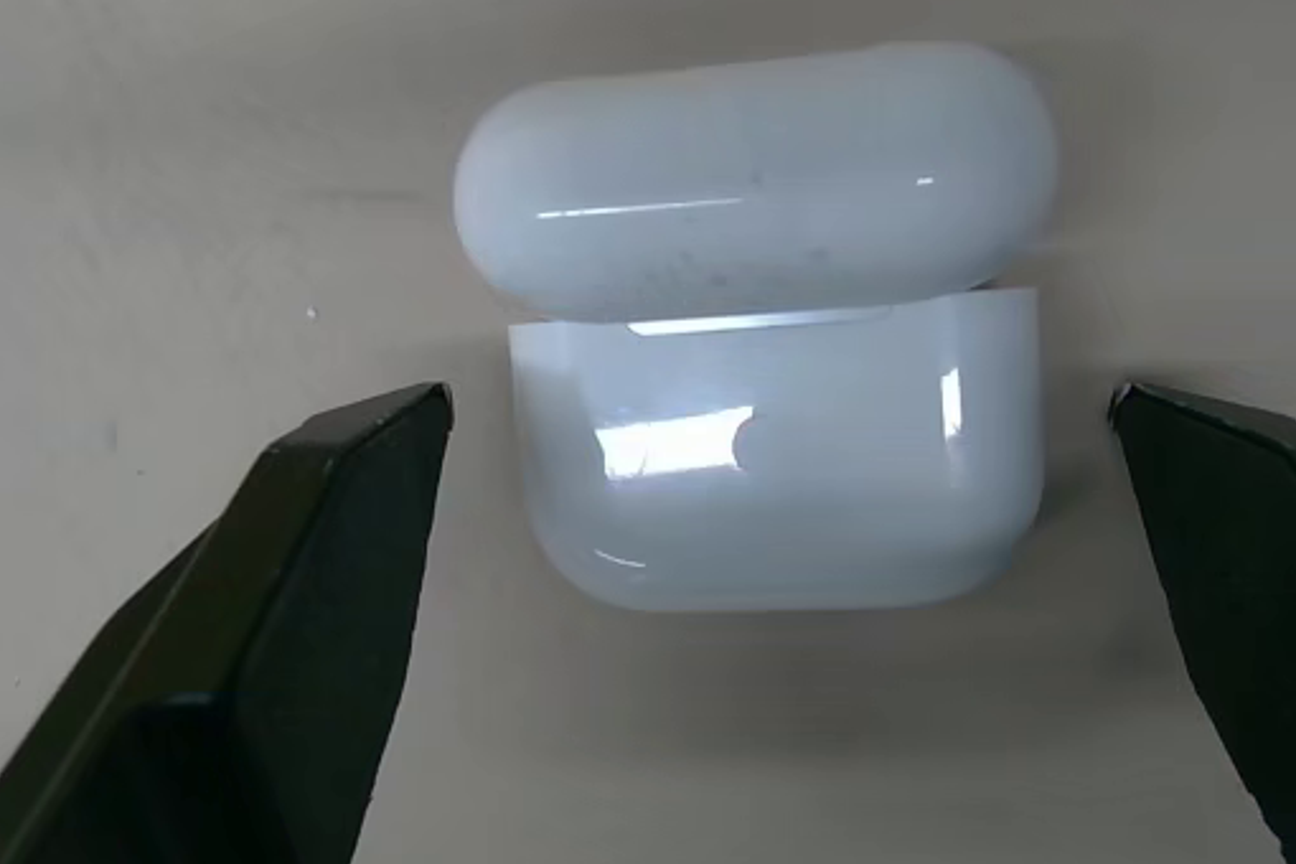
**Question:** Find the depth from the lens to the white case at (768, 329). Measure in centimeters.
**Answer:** 8.8

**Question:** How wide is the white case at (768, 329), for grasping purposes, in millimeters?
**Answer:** 47

